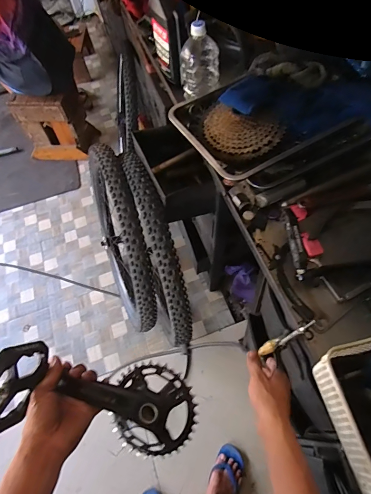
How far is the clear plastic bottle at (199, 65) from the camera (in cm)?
78.3
